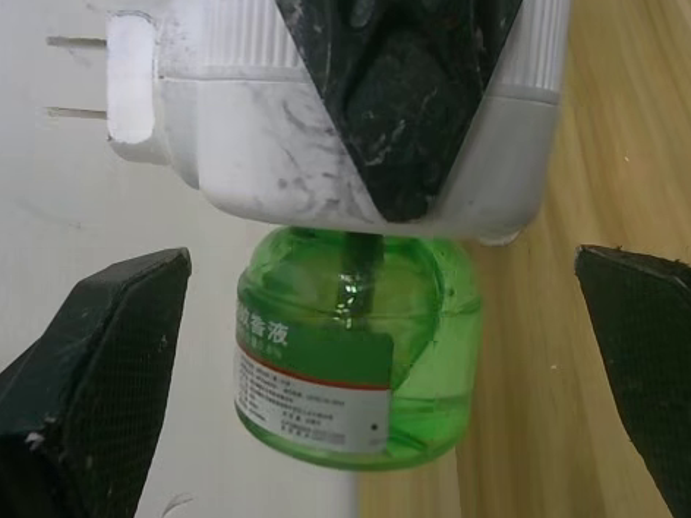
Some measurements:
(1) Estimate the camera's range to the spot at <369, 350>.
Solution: roughly 0.100 meters
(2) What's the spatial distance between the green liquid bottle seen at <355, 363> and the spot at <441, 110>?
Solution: roughly 0.049 meters
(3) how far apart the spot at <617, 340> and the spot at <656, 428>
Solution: roughly 0.014 meters
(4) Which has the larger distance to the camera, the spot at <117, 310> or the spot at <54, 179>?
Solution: the spot at <54, 179>
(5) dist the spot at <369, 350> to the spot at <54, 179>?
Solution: roughly 0.265 meters
